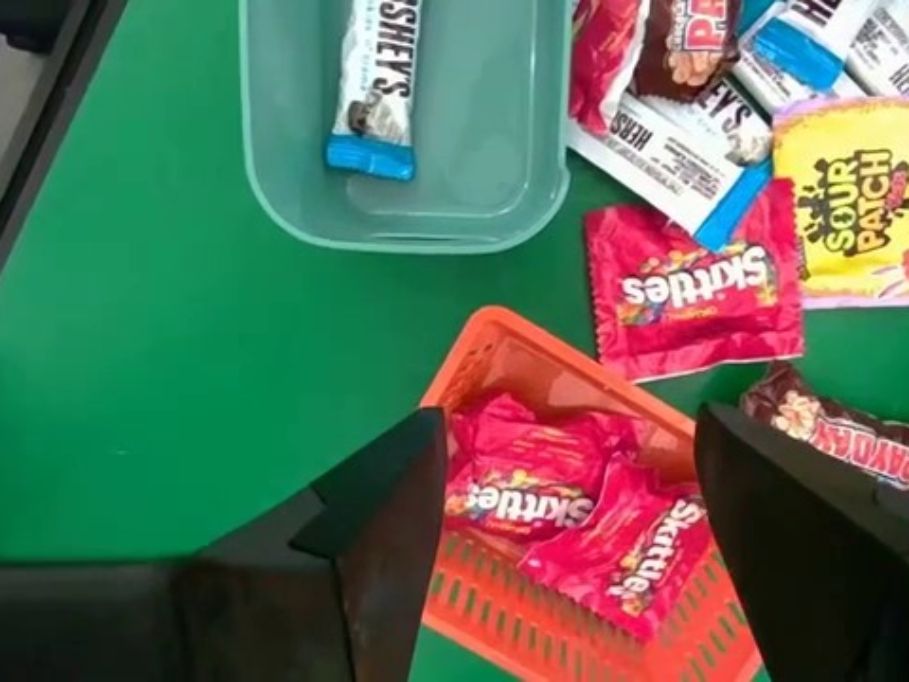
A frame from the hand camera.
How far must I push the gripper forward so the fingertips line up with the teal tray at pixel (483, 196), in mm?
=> 159 mm
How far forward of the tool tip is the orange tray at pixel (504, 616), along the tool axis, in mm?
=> 93 mm
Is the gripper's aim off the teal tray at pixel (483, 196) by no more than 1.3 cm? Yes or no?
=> no
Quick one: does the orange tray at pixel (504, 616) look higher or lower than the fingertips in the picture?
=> lower
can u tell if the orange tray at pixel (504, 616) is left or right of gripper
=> left
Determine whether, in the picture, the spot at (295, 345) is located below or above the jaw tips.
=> above
